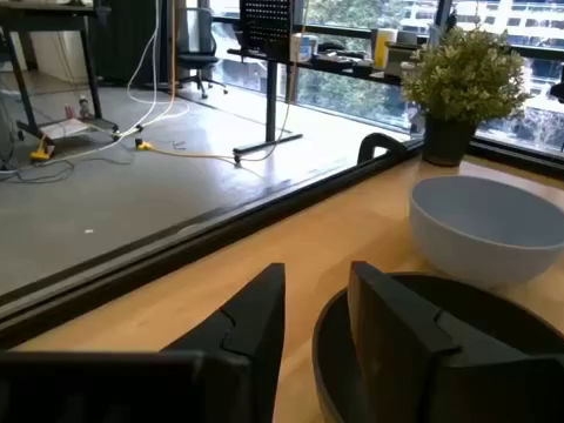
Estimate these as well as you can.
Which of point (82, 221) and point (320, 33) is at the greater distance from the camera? point (320, 33)
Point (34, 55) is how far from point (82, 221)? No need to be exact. 3.7 m
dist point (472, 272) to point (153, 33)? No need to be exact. 4.3 m
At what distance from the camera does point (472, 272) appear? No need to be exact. 0.3 m
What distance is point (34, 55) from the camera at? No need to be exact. 4.5 m
